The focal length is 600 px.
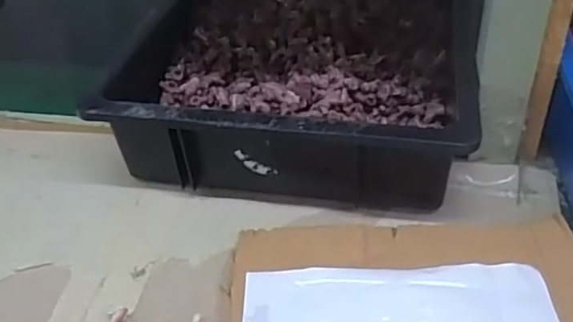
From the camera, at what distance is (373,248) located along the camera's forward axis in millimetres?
463

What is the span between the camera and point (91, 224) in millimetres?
512

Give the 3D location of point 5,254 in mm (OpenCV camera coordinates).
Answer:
(-225, 74, 495)

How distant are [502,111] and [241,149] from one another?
0.712 feet

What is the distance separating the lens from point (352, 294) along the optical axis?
434 millimetres

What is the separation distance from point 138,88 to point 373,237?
25.5cm

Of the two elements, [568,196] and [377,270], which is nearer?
[377,270]

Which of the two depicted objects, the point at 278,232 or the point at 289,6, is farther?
the point at 289,6

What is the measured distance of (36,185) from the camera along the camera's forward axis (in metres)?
0.545

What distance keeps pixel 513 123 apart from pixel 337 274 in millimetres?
194

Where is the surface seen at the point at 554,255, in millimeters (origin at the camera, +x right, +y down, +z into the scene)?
(200, 70, 446)

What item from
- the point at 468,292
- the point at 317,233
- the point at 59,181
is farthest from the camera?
the point at 59,181

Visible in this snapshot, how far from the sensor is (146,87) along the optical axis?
568 mm

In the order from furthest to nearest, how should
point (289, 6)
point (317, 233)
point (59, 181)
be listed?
point (289, 6), point (59, 181), point (317, 233)

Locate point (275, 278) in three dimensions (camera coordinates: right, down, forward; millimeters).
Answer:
(-8, 86, 450)

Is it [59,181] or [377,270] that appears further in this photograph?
[59,181]

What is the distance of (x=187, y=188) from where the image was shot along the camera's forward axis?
51.9 cm

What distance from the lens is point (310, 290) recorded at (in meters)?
0.440

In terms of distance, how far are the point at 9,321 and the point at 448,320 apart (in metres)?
0.313

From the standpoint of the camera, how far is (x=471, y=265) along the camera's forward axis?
443mm

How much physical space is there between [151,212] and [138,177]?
0.044m

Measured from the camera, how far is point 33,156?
1.878 feet

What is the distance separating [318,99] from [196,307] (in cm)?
20.2
